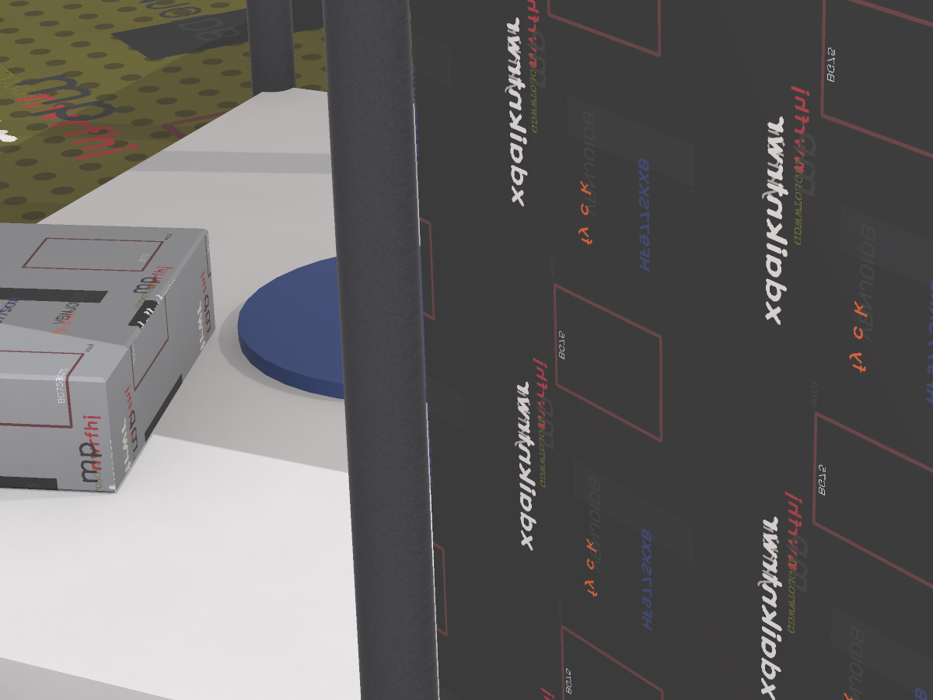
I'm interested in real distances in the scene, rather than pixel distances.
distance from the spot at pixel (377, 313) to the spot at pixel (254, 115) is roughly 14.9 inches
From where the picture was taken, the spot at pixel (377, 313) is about 17.8 inches away.
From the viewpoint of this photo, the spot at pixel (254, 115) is 32.3 inches away.
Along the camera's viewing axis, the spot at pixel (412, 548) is 18.5 inches out.
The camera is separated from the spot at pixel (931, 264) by 12.0 inches.
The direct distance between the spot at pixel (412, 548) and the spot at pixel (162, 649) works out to 3.2 inches.
